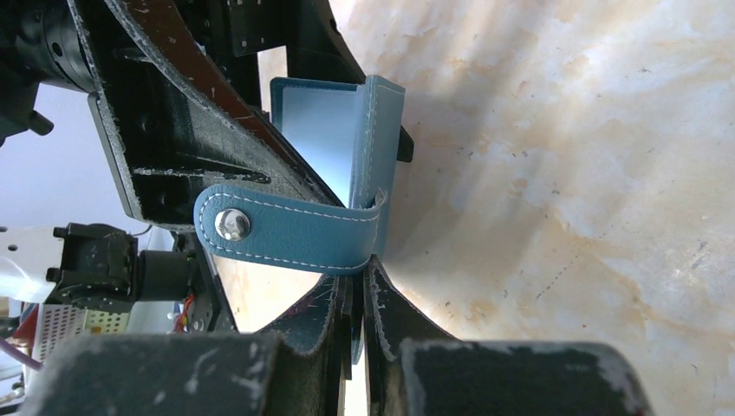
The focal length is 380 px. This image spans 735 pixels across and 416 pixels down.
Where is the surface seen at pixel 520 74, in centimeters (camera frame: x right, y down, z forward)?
(6.9, -6.1, 16.8)

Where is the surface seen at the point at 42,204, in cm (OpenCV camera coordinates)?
(-55.6, -1.1, 63.2)

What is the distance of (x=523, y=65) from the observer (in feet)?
0.55

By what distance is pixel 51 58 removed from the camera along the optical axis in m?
0.17

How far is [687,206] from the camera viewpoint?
11.7 cm

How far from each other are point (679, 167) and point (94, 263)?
47.4 centimetres

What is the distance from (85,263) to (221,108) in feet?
1.21

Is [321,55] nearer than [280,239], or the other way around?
[280,239]

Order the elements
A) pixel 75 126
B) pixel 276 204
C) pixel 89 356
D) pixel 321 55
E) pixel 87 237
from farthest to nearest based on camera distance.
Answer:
pixel 75 126
pixel 87 237
pixel 321 55
pixel 276 204
pixel 89 356

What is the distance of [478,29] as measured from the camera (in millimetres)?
189

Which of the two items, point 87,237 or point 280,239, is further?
point 87,237

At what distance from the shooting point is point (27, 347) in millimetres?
735

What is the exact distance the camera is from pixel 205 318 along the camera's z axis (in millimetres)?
422

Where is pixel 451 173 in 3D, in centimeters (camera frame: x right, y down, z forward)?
(4.3, -1.9, 19.1)

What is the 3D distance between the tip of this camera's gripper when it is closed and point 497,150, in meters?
0.08

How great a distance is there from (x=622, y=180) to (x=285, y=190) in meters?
0.12

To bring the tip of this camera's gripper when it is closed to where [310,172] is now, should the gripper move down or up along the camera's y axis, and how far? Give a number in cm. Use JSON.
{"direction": "up", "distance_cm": 3.4}

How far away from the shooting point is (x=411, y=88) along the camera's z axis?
0.22 meters

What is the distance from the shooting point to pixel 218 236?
101 mm

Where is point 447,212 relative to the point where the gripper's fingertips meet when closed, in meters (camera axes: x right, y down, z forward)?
(0.044, -0.019, 0.041)

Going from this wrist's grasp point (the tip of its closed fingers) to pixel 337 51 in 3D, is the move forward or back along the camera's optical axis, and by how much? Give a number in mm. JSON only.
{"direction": "forward", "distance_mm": 38}

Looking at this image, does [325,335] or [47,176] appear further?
[47,176]

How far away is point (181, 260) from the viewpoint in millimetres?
464

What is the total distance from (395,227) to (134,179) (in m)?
0.13

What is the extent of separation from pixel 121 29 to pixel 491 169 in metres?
0.15

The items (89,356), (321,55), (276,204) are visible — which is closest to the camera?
(89,356)

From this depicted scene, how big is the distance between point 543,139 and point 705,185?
5.6cm
